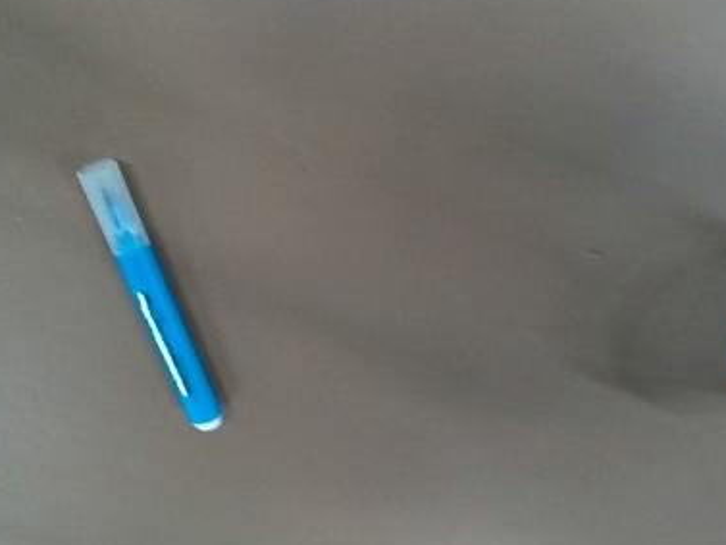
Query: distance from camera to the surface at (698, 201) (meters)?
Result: 0.296 m
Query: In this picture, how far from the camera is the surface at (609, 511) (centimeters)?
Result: 38.9 cm
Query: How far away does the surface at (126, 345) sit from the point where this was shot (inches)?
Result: 13.3 in
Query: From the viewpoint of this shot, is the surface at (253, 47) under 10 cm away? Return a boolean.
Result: false
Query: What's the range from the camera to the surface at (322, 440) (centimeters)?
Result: 36.5 cm
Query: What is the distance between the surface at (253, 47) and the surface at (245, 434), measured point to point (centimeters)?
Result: 18.5 cm
